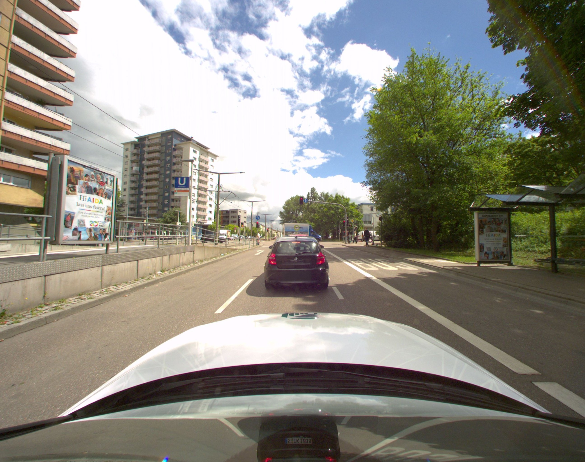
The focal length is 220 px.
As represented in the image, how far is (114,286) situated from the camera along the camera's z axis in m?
5.67

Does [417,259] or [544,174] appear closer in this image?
[417,259]

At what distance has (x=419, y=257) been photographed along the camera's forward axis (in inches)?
472

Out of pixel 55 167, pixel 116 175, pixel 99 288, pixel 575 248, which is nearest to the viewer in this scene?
pixel 55 167

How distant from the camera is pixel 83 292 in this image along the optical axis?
16.4ft

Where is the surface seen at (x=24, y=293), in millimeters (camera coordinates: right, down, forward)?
(-4851, 1122, 3905)

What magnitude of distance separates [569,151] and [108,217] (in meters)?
15.9

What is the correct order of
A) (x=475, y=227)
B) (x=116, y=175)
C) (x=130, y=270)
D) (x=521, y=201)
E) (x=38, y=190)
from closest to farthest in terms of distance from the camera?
1. (x=116, y=175)
2. (x=130, y=270)
3. (x=521, y=201)
4. (x=475, y=227)
5. (x=38, y=190)

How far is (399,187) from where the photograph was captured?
14138mm

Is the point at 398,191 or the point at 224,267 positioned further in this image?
the point at 398,191

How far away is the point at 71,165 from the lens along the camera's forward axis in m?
4.78

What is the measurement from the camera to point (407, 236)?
65.4 feet

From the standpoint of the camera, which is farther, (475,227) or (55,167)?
(475,227)

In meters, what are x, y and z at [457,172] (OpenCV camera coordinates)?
(9.90, -3.44, 13.45)

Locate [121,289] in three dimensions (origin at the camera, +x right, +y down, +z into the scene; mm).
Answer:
(-4446, 1484, 5550)

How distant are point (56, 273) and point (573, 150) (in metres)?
16.2

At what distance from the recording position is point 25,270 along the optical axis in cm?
392

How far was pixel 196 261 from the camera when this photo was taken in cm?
1046

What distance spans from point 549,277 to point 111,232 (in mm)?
12469

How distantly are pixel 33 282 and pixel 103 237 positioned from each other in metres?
1.69

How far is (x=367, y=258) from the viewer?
12804 millimetres

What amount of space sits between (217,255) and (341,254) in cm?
808

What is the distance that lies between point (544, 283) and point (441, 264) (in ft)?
11.8
